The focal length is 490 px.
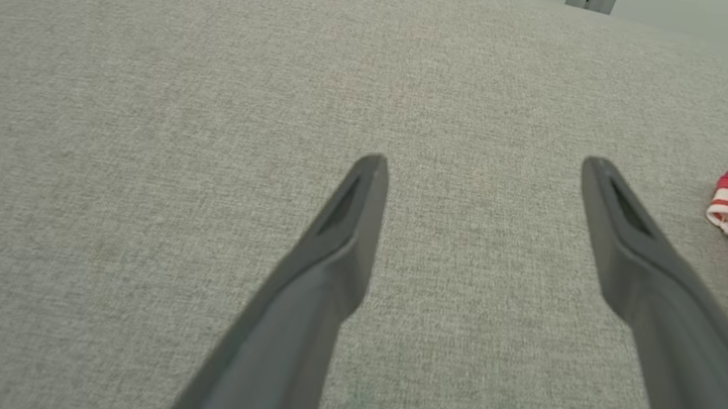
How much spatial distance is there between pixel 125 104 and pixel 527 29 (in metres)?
0.26

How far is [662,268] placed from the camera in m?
0.07

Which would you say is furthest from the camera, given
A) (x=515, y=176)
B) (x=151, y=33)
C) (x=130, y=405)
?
(x=151, y=33)

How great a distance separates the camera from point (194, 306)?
0.589ft

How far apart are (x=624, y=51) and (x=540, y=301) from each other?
24.5cm

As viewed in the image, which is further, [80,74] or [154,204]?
[80,74]

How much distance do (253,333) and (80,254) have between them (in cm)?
14.3

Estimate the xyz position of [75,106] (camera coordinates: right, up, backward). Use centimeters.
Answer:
(-12.5, 4.4, -23.5)

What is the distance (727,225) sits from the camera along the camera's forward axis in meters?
0.21

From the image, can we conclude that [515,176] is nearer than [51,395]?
No

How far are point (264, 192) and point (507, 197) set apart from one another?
0.342ft

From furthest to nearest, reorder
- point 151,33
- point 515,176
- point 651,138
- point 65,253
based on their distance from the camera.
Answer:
point 151,33 > point 651,138 > point 515,176 > point 65,253

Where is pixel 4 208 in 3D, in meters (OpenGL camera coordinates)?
(-0.127, 0.000, -0.200)

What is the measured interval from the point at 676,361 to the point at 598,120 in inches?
8.96

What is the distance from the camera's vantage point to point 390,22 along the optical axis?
0.31 meters

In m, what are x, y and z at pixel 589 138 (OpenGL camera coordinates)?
(0.123, 0.035, -0.244)

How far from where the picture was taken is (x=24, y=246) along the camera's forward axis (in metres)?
0.19

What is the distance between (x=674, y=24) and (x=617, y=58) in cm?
47.8

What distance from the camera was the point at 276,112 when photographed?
9.45 inches

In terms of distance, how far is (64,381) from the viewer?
164 mm

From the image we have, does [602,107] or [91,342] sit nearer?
[91,342]

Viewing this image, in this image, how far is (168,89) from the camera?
246 millimetres

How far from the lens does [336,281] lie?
81 mm
